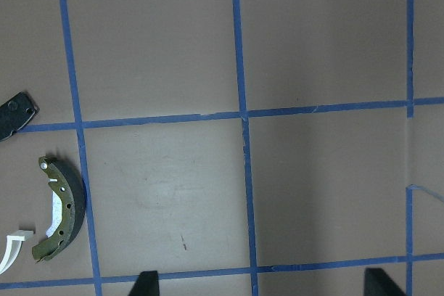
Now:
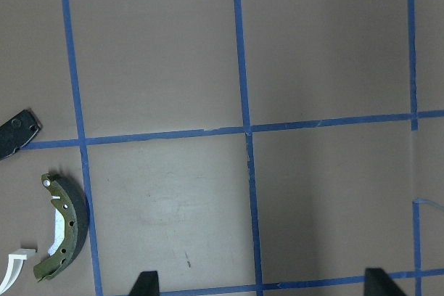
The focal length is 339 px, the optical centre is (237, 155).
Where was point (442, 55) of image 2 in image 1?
[440, 42]
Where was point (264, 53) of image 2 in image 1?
[261, 37]
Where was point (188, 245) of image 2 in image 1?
[185, 228]
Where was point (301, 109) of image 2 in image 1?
[297, 94]
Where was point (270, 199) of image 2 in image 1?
[266, 183]
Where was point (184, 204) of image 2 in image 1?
[180, 188]
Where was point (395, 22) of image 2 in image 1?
[394, 7]
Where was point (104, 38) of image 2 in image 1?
[100, 20]
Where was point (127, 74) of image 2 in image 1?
[123, 57]
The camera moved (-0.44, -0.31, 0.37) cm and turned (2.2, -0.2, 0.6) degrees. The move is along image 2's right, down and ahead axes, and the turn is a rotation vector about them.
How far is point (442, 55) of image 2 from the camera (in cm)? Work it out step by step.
Same point in image 1: (440, 42)
Lens distortion: small
With the camera's turn undone = (440, 42) rotated by (-2.2, 0.2, -0.6) degrees = (438, 54)
Disparity in x = 438 - 442 = -4 px, too small to triangulate
Depth by eye: about 47.2 cm
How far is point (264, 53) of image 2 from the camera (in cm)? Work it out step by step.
Same point in image 1: (261, 37)
Lens distortion: small
With the camera's turn undone = (261, 37) rotated by (-2.2, 0.2, -0.6) degrees = (261, 51)
Disparity in x = 261 - 264 = -3 px, too small to triangulate
Depth by eye: about 46.6 cm
